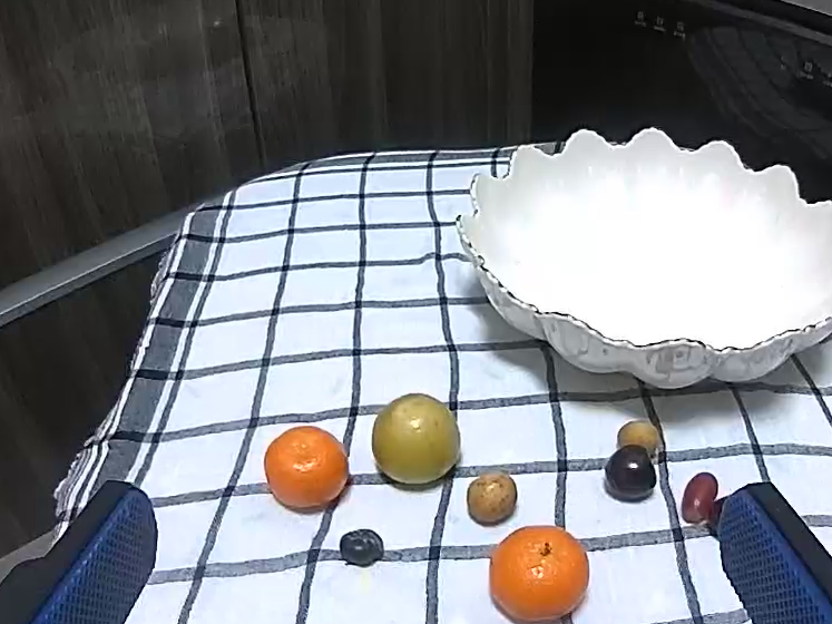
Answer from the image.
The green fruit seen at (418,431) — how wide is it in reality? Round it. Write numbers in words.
Five centimetres
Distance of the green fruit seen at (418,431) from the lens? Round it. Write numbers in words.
Thirty-five centimetres
